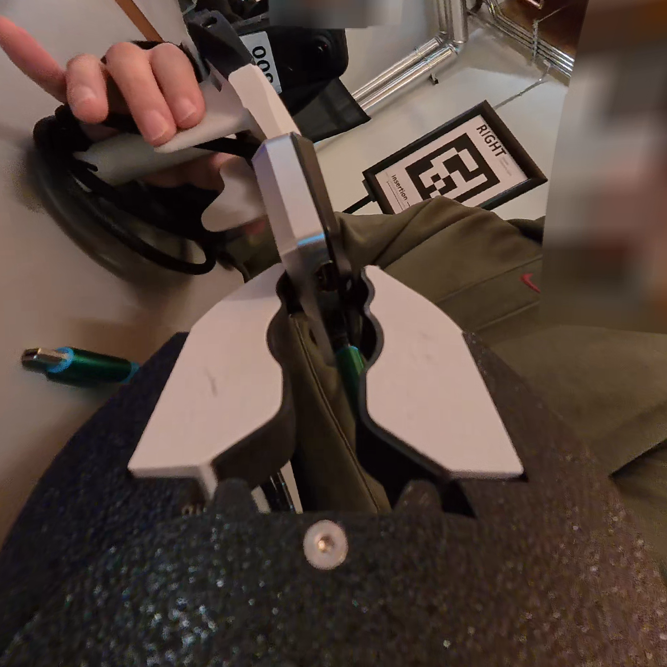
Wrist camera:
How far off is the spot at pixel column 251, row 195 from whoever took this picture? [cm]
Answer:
19.3
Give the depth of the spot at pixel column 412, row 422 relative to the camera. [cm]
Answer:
7.3
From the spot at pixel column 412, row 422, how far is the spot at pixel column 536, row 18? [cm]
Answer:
436.9
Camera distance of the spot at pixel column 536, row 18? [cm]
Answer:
291.2
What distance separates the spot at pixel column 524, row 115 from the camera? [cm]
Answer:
301.9
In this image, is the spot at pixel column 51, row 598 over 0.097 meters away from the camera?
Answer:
No
